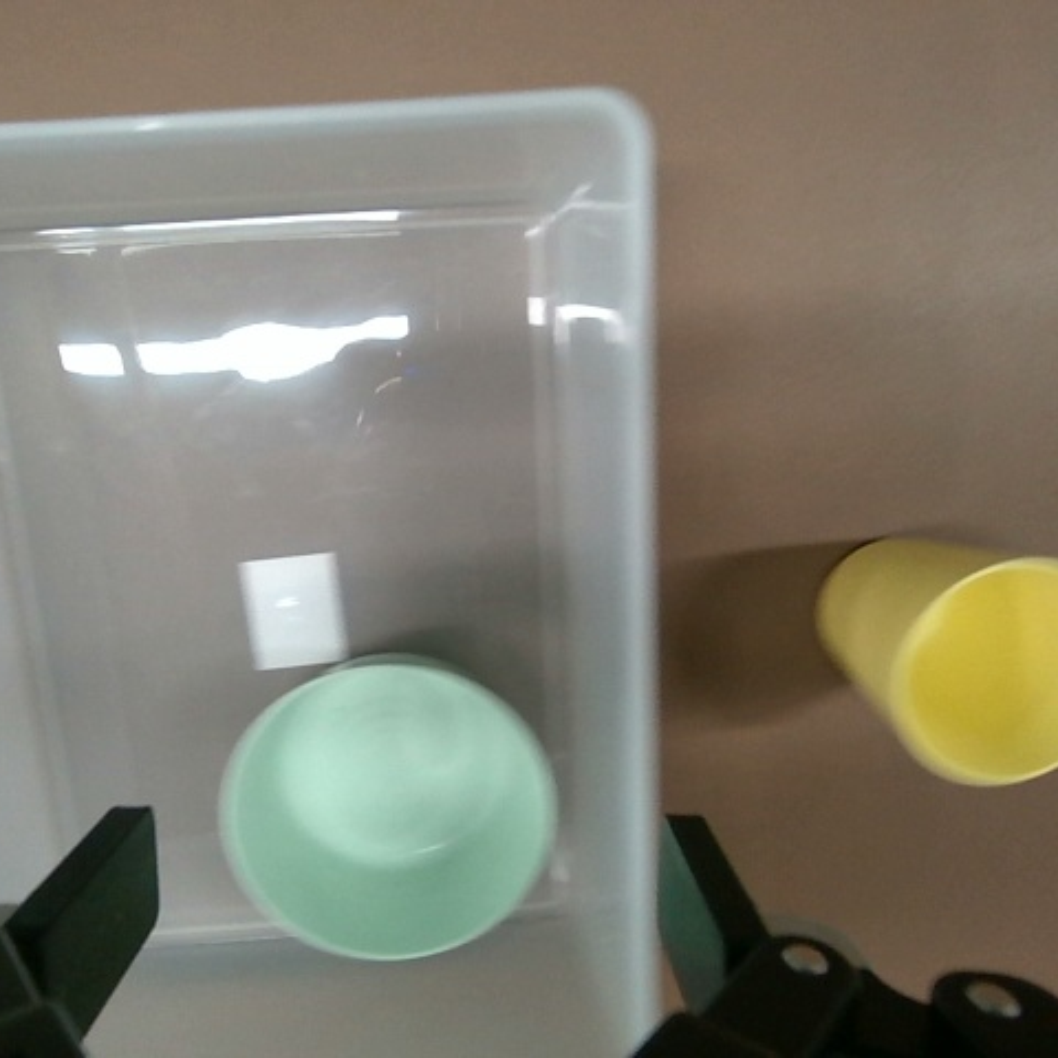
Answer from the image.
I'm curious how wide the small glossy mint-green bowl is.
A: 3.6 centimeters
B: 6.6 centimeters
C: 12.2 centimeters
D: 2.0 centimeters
C
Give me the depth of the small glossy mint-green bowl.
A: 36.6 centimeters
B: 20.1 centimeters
A
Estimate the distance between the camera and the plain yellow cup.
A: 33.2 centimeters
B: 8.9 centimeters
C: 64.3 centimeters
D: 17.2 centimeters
A
